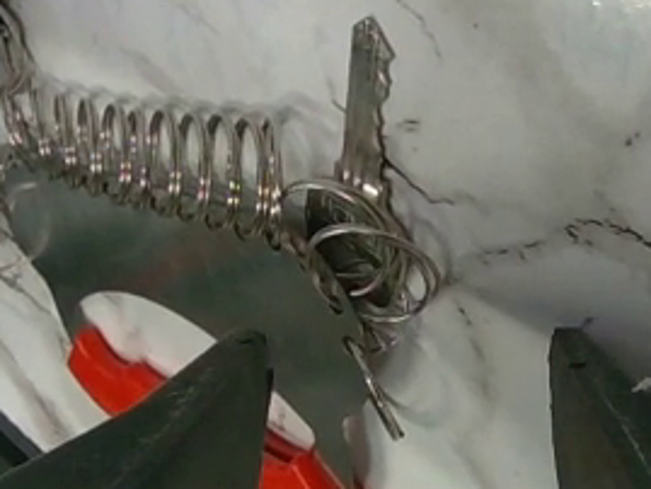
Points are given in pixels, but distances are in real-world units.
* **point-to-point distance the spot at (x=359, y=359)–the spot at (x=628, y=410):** 8.0 cm
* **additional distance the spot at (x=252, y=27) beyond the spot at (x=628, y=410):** 7.1 cm
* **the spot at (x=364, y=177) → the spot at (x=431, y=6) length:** 3.7 cm
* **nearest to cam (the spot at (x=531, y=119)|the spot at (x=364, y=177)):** The spot at (x=531, y=119)
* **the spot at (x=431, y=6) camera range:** 14.1 cm
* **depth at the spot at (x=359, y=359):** 17.7 cm
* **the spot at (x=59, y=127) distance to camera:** 24.1 cm
